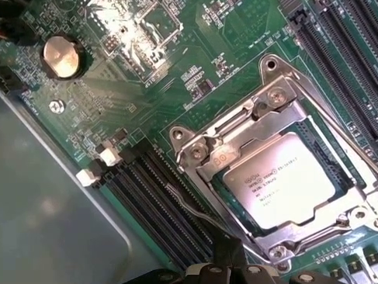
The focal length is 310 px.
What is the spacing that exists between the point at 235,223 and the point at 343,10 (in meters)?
0.11

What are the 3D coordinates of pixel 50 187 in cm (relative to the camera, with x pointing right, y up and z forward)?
(-7.2, -2.4, 16.1)

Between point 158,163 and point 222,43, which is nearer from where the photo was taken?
point 222,43

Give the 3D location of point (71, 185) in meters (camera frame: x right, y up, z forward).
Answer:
(-0.066, -0.024, 0.172)

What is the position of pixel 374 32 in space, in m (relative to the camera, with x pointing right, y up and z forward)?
(0.073, 0.043, 0.119)

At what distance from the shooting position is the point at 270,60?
0.14 metres

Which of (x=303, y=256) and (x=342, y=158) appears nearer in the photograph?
(x=342, y=158)

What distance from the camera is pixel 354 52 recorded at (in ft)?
0.41

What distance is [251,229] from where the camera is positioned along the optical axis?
0.16m

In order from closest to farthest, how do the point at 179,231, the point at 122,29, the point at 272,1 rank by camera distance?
the point at 272,1 → the point at 122,29 → the point at 179,231

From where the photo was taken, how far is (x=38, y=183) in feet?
0.51

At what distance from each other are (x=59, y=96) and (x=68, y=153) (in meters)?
0.03

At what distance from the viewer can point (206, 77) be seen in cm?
14.5

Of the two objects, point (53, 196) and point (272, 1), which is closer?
point (272, 1)

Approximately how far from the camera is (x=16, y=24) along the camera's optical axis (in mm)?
153

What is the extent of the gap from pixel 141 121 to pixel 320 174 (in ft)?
0.30

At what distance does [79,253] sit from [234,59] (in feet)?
0.39

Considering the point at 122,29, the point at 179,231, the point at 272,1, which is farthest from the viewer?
the point at 179,231

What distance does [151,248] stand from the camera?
0.18 meters

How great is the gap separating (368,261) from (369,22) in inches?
4.51

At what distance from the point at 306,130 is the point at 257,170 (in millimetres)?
29

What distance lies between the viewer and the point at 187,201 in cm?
16.7

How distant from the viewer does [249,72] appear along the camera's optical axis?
0.14 m
